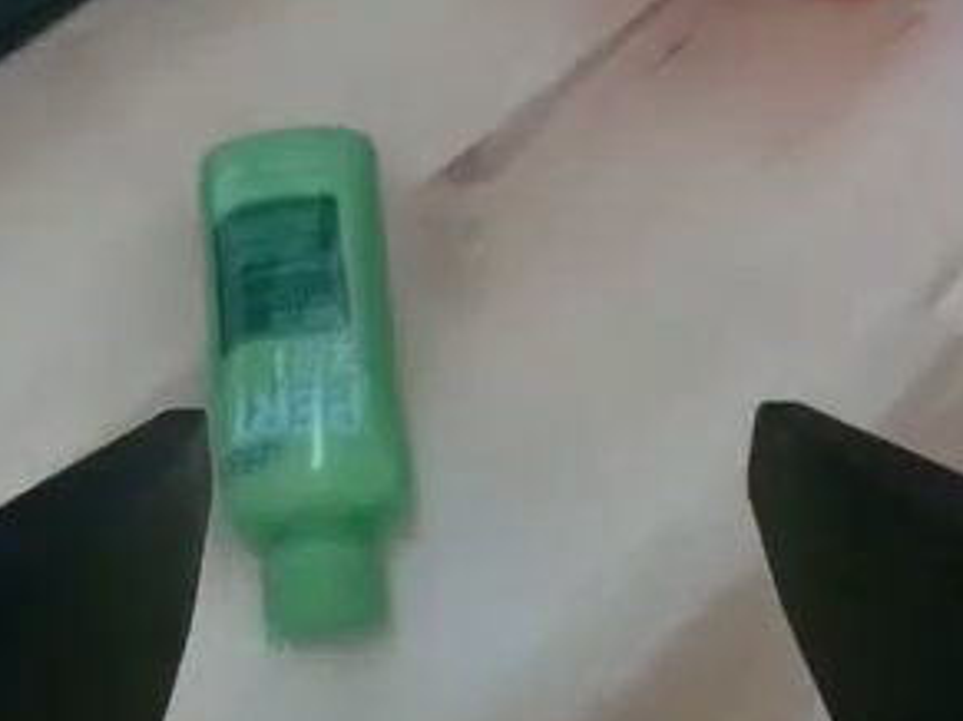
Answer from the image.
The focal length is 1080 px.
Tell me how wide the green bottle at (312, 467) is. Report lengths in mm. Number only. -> 35
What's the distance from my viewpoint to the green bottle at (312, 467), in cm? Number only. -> 19.3
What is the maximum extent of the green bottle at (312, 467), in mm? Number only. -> 98
